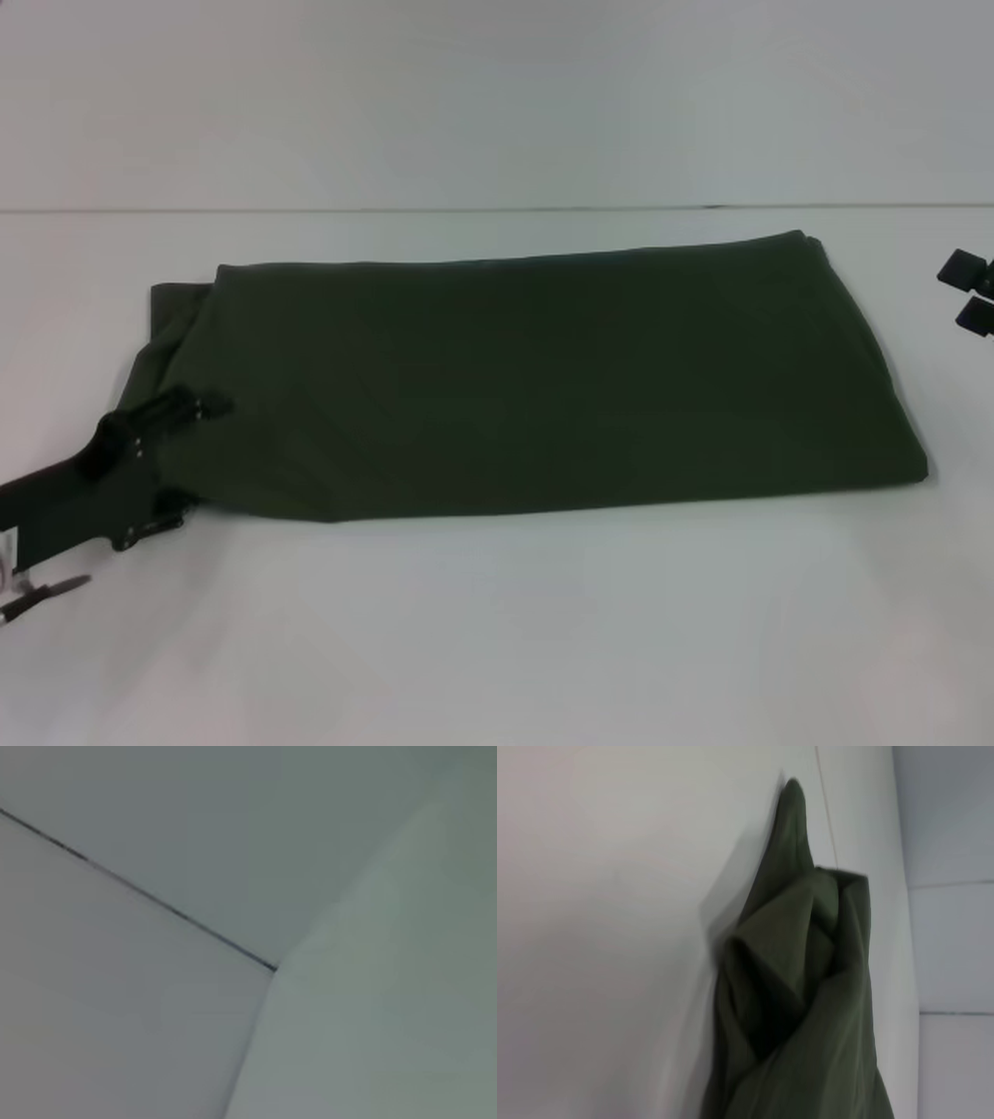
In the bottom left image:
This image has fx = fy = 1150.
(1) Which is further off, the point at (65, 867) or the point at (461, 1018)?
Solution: the point at (65, 867)
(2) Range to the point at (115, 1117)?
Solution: 1058mm
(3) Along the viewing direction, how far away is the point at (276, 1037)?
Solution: 1090mm
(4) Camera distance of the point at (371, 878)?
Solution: 1078mm
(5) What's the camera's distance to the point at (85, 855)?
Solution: 1149mm
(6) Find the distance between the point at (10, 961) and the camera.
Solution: 1074mm
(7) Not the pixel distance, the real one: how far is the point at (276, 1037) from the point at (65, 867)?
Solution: 263mm
